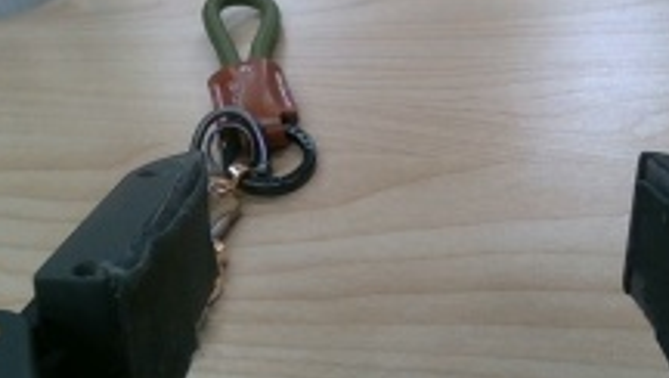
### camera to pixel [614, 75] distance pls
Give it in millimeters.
206 millimeters

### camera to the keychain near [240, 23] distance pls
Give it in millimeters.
276 millimeters

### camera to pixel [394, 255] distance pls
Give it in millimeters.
168 millimeters

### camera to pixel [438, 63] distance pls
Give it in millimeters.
229 millimeters

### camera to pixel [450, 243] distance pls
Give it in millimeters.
168 millimeters

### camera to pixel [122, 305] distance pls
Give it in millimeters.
69 millimeters

